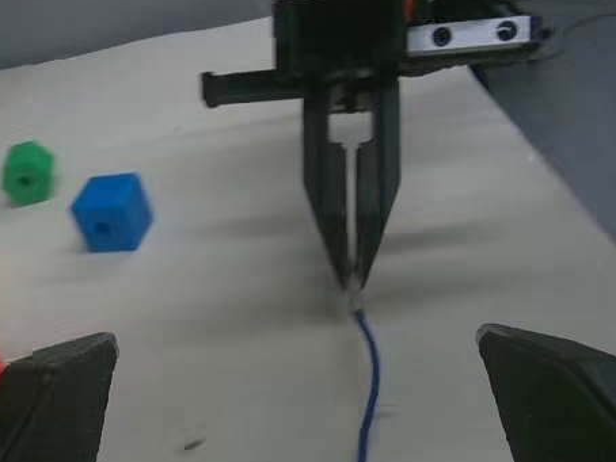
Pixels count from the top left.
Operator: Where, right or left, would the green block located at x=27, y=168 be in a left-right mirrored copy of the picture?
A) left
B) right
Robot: B) right
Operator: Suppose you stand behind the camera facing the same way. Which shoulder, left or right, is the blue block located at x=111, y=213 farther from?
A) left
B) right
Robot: B) right
